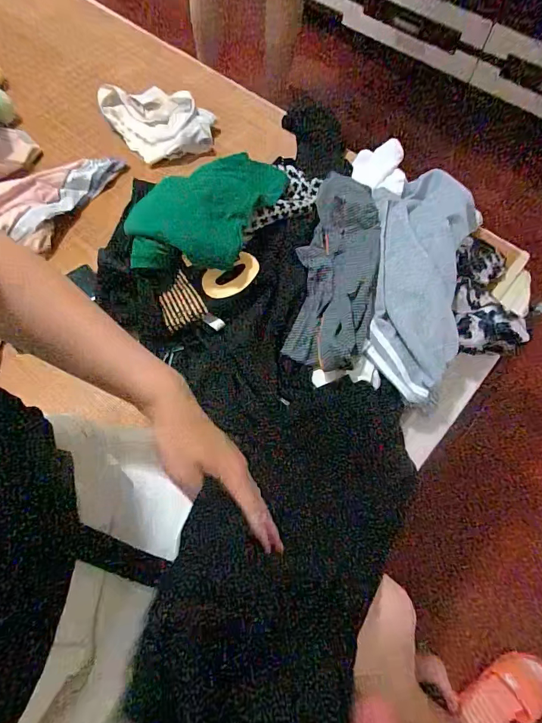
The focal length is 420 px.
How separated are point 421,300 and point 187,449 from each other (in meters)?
0.398

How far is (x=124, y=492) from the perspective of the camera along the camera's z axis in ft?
1.370

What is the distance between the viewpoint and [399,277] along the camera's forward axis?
1.975 ft

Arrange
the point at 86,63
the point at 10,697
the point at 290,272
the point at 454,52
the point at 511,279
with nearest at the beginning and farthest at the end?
the point at 10,697 → the point at 290,272 → the point at 511,279 → the point at 86,63 → the point at 454,52

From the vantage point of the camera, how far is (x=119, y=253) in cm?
63.6

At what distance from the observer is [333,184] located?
2.196 feet

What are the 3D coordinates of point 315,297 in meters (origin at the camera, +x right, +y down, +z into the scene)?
(0.066, -0.094, 0.611)

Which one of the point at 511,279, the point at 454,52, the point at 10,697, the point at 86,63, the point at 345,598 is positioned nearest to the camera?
the point at 10,697

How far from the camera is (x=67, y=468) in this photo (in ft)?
1.223

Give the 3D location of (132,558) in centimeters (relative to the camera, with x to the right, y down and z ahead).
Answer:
(-12.2, 17.4, 37.1)

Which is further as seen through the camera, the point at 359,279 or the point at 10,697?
the point at 359,279

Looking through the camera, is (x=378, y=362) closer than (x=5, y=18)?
Yes

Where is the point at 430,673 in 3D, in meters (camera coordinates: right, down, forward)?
(0.295, 0.574, 0.761)

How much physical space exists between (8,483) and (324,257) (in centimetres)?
49.1

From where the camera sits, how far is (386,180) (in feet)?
2.420

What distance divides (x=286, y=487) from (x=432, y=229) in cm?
43.5

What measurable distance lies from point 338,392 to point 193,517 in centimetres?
27.5

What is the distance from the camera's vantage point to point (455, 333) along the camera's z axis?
56.0 cm

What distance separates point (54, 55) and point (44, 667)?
48.61 inches

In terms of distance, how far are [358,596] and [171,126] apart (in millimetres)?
839

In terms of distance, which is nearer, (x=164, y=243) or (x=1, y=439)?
(x=1, y=439)

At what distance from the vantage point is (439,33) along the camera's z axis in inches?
55.83

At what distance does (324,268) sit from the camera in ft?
2.056
